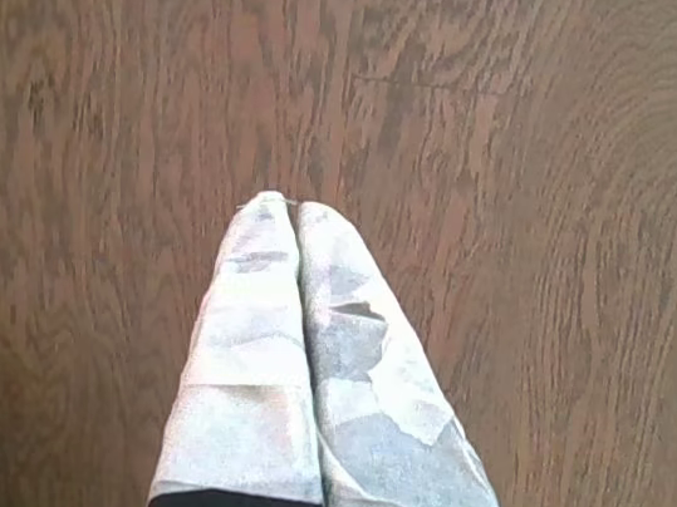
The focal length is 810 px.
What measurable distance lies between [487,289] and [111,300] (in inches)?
10.79

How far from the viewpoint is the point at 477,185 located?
606 mm

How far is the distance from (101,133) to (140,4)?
0.095m

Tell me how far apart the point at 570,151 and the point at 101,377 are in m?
0.377

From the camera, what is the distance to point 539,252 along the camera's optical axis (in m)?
0.616

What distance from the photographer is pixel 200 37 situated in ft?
1.862

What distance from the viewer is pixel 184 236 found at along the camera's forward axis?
1.886ft

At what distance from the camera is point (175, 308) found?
578 millimetres

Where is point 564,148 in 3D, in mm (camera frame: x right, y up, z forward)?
(159, 75, 613)

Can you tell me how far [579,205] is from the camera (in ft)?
2.028

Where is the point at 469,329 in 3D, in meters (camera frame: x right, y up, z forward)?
(0.092, -0.055, 0.612)

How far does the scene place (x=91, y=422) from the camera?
0.573 meters

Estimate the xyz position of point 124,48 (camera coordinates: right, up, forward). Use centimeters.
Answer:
(-15.2, 14.6, 56.0)

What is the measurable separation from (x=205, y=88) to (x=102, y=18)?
8.8 centimetres

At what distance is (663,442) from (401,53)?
347mm

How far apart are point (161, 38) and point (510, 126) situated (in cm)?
25.7

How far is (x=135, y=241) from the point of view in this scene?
1.869 ft

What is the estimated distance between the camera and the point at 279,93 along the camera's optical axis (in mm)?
579
